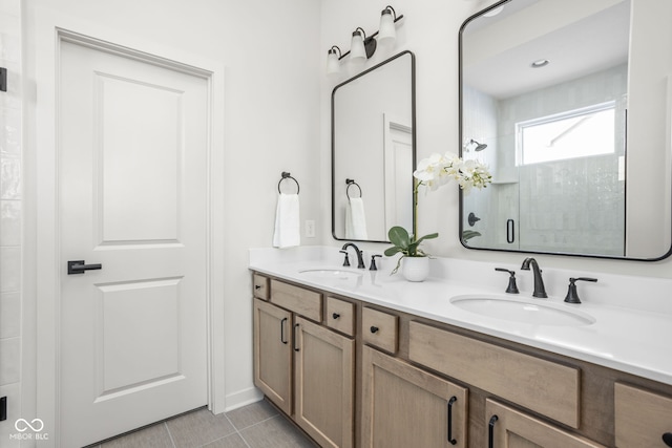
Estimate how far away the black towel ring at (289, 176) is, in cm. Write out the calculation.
Edge pixels: (281, 172), (281, 193)
True span ~ 13.6 cm
Span in the image = 193 - 172 = 21 px
Focal length ~ 330 px
Distance = focal length * true span / span in the image = 330 * 13.6 / 21 = 213.7 cm
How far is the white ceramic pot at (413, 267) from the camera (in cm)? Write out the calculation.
Edge pixels: (400, 268), (429, 268)
True span ~ 12.9 cm
Span in the image = 429 - 400 = 29 px
Distance = focal length * true span / span in the image = 330 * 12.9 / 29 = 146.8 cm
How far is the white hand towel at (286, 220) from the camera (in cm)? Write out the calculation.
Edge pixels: (288, 193), (285, 248)
True span ~ 35.2 cm
Span in the image = sqrt((288 - 285)**2 + (248 - 193)**2) = 55 px
Distance = focal length * true span / span in the image = 330 * 35.2 / 55 = 211.2 cm
